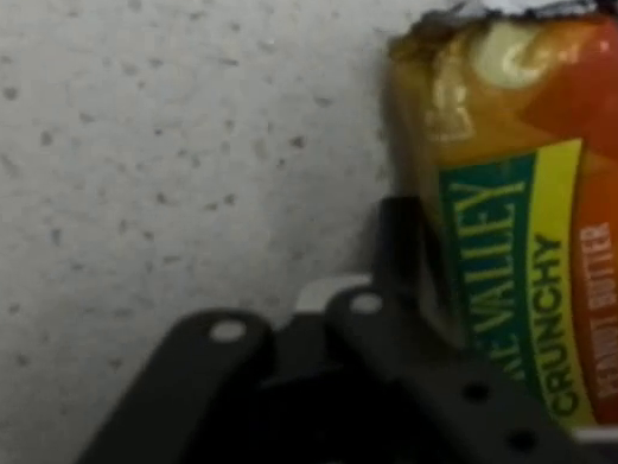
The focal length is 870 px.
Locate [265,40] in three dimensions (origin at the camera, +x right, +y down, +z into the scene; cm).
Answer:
(-0.8, -3.4, 15.5)

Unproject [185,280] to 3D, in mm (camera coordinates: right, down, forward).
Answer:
(-23, 9, 173)

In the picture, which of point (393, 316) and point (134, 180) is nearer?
point (393, 316)

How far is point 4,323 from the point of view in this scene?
0.17 metres

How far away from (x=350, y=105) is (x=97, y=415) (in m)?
0.08

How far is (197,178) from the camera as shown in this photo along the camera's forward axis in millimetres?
165

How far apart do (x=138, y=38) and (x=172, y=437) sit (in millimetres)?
80

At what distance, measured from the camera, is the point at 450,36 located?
0.443 feet

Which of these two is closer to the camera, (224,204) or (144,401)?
(144,401)

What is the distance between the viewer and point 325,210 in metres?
0.17

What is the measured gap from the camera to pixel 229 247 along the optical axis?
0.17 metres

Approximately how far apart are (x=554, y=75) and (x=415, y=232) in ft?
0.12

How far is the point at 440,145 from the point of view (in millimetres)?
137

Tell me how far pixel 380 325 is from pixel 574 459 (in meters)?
0.04

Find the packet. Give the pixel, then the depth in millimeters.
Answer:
(546, 107), 132 millimeters

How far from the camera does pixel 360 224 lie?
0.17 metres

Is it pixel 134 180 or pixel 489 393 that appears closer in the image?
pixel 489 393

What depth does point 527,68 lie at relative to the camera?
0.428 ft
